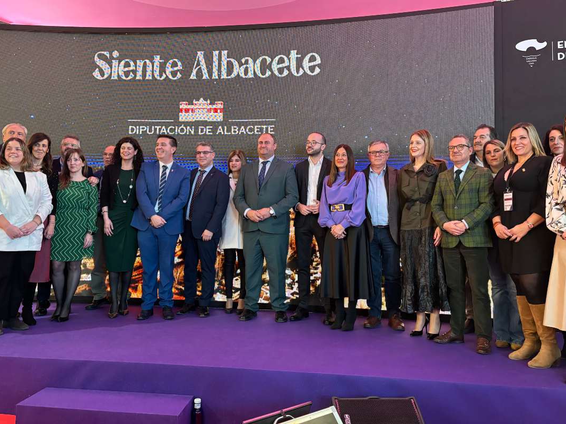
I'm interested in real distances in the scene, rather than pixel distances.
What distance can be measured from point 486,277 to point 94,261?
12.4ft

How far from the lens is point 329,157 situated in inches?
187

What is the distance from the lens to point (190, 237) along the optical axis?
4125mm

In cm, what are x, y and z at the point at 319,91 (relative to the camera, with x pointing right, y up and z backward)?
(40, 130, -479)

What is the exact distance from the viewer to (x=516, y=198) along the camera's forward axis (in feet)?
9.75

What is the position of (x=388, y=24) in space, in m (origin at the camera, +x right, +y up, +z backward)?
(1.10, 1.96, -4.62)

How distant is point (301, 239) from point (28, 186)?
2.30 m

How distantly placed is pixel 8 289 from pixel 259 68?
10.7 feet

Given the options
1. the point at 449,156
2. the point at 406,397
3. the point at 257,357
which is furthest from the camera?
the point at 449,156

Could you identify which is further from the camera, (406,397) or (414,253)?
(414,253)

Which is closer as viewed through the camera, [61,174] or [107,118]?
[61,174]

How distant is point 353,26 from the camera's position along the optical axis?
4.73 metres

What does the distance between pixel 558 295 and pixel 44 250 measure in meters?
3.83

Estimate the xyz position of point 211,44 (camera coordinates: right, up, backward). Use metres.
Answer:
(-0.82, 1.91, -5.03)

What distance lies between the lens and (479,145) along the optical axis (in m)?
3.88

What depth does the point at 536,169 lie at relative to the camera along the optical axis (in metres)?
2.91

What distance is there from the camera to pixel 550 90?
411cm

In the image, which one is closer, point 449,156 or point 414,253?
point 414,253

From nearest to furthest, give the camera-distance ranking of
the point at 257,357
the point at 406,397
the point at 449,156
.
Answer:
1. the point at 406,397
2. the point at 257,357
3. the point at 449,156

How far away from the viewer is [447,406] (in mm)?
2439

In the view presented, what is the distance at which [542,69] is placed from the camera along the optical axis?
4145 millimetres

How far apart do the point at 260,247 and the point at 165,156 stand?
47.5 inches

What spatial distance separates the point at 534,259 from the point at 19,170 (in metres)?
3.78
